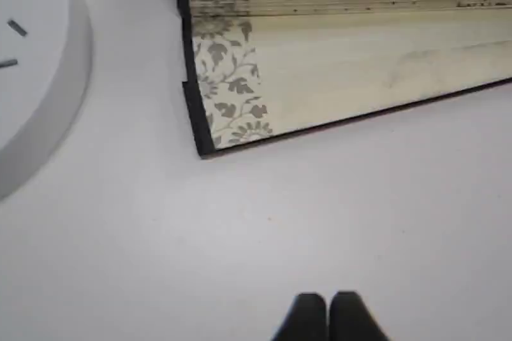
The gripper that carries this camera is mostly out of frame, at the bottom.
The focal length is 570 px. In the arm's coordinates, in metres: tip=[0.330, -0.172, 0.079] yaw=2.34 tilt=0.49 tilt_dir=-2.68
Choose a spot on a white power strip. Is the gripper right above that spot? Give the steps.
White power strip: at (6, 48)
Where the gripper would land: (281, 302)
Gap right in the image ≈ -0.096 m
Gap up in the image ≈ 0.088 m
Image right, in the arm's axes = (cos(yaw), sin(yaw)) = (cos(2.34), sin(2.34)) = (-0.696, 0.718)
Image up, in the arm's axes = (-sin(yaw), cos(yaw)) = (-0.718, -0.696)
Move = gap right · image right + gap up · image up = -0.096 · (-0.696, 0.718) + 0.088 · (-0.718, -0.696) = (0.004, -0.130) m
Goal = tip + move = (0.330, -0.172) + (0.004, -0.130) = (0.334, -0.302) m
Distance to move = √(0.004² + (-0.130)²) = 0.130 m
Lined up (within 0.02 m)? 0.130 ≥ 0.02, so no
